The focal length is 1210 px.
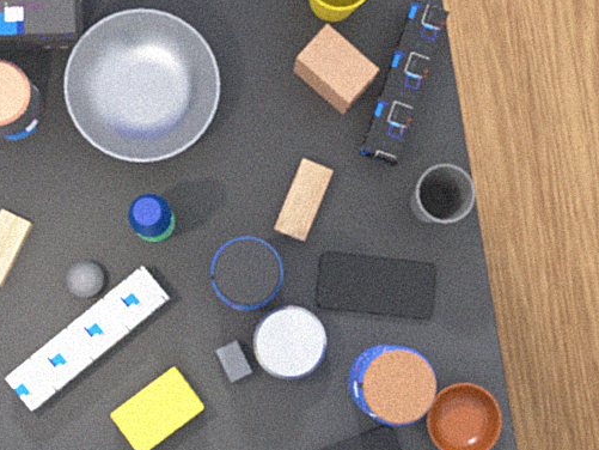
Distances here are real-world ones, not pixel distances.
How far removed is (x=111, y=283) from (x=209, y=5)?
1.166 ft

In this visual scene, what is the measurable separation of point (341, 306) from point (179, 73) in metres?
0.340

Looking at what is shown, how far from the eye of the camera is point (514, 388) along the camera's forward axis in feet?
7.392

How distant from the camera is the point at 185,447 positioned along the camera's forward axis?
142.0cm

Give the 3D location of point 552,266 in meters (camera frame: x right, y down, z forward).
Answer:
(0.478, 0.078, 2.277)

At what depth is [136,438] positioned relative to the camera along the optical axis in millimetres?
1381

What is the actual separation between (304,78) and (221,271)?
0.287m

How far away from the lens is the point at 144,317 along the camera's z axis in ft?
4.569

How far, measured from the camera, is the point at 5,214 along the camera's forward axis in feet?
4.630

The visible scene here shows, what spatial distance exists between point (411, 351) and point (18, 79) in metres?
0.527

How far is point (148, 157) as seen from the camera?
140.2 centimetres

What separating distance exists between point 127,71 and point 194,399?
399 millimetres

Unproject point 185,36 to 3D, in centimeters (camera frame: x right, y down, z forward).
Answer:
(-13.4, -22.2, 142.6)

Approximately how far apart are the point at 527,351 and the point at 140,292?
1.073m

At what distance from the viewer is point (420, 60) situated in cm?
143.8

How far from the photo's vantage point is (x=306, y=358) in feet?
4.600

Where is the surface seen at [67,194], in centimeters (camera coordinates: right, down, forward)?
(-27.6, -3.6, 143.7)

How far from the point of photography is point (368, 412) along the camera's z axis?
1320mm
